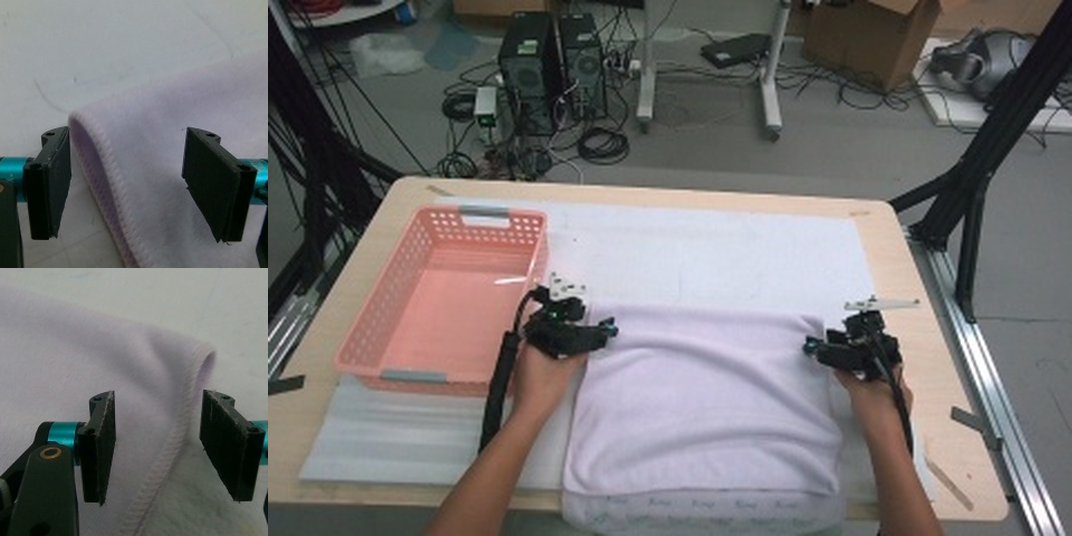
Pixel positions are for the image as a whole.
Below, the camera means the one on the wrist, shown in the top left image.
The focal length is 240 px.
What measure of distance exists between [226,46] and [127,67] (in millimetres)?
83

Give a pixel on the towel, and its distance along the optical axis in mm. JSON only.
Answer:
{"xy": [202, 112], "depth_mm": 142}

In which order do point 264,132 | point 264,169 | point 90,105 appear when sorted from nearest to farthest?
point 264,169, point 90,105, point 264,132

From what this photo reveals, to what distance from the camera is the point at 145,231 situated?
0.088 m

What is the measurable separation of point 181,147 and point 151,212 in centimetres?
3.8

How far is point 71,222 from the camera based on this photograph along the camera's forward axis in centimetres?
10.2

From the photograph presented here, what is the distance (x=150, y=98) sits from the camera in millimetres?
126

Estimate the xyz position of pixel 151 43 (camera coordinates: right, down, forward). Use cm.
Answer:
(1.2, -6.6, 17.8)

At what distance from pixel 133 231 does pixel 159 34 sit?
0.149 metres

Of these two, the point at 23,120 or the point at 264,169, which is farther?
the point at 23,120

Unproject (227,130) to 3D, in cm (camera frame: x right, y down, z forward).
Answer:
(5.0, -0.2, 13.8)

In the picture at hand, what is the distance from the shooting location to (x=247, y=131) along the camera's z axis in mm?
144

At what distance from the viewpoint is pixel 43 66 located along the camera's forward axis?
146mm

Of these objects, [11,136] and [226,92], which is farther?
[226,92]

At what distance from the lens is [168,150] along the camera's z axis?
0.374 feet

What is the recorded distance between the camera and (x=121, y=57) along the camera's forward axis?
164mm

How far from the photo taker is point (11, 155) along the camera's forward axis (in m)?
0.112

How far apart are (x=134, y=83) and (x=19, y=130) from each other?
74mm
